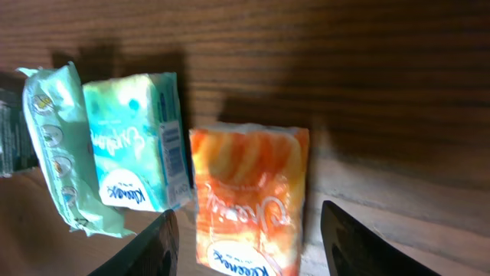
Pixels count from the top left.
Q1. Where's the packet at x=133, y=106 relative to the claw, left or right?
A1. left

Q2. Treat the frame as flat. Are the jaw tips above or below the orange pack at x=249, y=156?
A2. below

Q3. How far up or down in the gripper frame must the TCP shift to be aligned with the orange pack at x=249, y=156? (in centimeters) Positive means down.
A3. -2.2

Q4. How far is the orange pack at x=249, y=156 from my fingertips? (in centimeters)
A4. 2.8

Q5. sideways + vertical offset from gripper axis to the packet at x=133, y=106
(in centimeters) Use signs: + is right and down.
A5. (-5.5, -3.3)

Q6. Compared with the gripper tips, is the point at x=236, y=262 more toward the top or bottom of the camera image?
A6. bottom

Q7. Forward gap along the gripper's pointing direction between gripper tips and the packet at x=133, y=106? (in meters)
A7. 0.047

